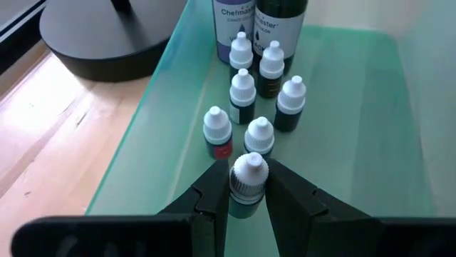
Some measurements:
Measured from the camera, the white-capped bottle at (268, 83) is 18 centimetres away.
